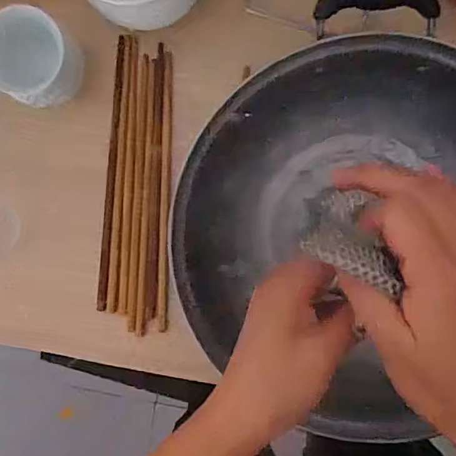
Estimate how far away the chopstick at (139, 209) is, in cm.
41.9
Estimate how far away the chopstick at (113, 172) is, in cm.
41.9
